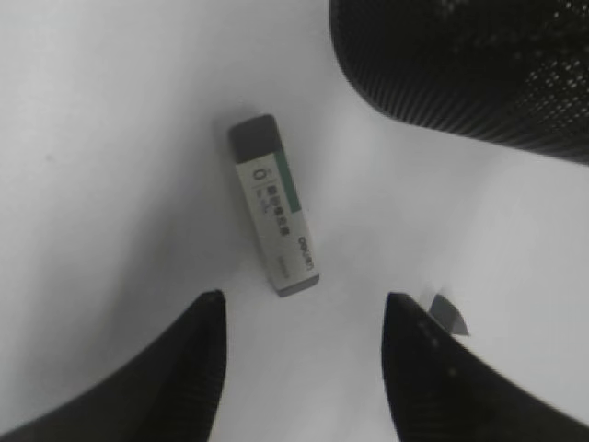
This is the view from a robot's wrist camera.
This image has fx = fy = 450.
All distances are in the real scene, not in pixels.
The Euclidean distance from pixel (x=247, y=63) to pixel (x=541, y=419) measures 11.2 cm.
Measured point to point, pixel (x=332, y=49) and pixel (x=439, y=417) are 10.6 cm apart.
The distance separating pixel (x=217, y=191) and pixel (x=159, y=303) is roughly 4.2 cm.
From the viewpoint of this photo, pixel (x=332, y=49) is 14.1 cm away.
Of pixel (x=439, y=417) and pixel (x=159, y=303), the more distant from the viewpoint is pixel (x=159, y=303).
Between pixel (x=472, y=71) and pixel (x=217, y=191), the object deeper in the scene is pixel (x=217, y=191).
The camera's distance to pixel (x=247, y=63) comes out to 13.5 cm.
